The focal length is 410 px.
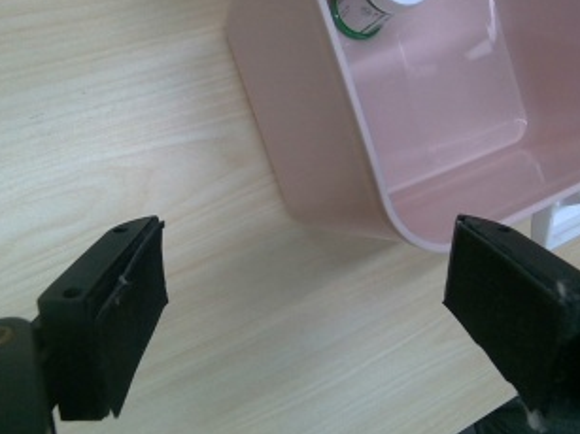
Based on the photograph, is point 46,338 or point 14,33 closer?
point 46,338

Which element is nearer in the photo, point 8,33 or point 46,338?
point 46,338

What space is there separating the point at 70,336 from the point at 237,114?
0.204 metres

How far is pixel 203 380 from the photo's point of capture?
248 millimetres

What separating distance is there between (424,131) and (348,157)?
16.1 centimetres

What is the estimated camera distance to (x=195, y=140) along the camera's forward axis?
0.243 m

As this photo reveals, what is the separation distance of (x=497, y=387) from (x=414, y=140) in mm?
200

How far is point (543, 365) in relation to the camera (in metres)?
0.073

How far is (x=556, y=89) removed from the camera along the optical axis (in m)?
0.294

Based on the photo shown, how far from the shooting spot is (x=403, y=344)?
0.293 metres

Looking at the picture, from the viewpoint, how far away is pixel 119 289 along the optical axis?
7.4cm

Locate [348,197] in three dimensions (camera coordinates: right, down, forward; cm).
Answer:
(2.3, -0.8, 16.7)

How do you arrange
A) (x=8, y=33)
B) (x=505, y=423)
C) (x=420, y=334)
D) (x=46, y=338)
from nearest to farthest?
(x=46, y=338) < (x=8, y=33) < (x=420, y=334) < (x=505, y=423)

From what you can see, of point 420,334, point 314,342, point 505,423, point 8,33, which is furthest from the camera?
point 505,423

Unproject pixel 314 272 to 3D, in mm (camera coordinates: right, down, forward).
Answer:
(16, 36, 270)

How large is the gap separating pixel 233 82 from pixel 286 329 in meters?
0.159

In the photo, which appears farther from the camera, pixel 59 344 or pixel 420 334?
pixel 420 334

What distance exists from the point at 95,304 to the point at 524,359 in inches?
3.05

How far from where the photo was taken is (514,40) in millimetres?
307

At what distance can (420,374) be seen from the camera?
11.74 inches

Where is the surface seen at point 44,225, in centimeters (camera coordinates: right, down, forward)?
(-13.5, 0.5, 21.7)

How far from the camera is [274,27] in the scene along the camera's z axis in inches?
6.77

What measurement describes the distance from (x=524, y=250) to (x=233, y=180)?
18.9 centimetres
